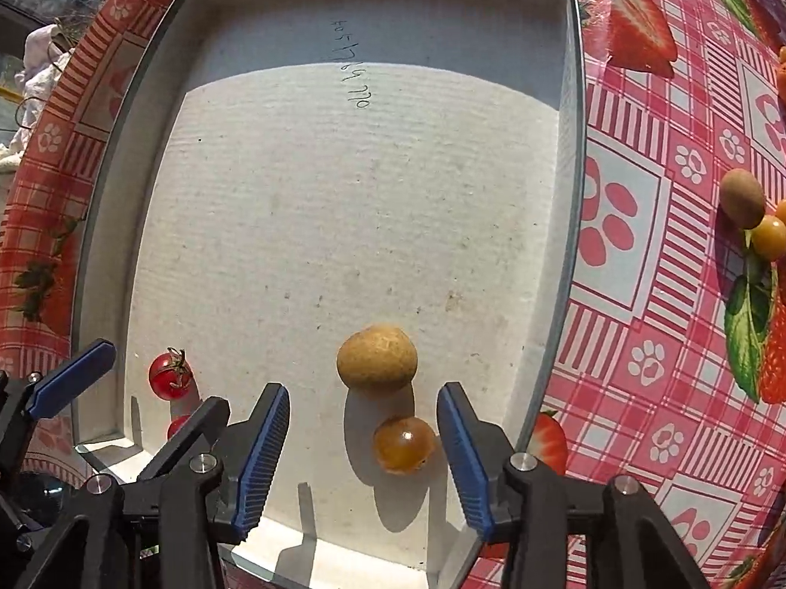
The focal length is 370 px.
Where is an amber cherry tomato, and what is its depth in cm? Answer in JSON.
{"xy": [404, 443], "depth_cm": 12.1}
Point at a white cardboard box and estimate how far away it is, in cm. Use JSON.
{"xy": [263, 42], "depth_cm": 15.7}
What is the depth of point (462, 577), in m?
0.102
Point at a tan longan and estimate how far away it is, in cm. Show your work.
Pixel: (377, 358)
Edge pixels: (336, 357), (417, 357)
Size in pixels = 417 - 336 = 81 px
Actual size ≈ 2.8 cm
Depth = focal length · actual size / size in pixels = 370 · 2.8 / 81 = 12.8 cm
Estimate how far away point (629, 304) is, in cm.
11.8
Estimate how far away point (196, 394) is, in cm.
16.4
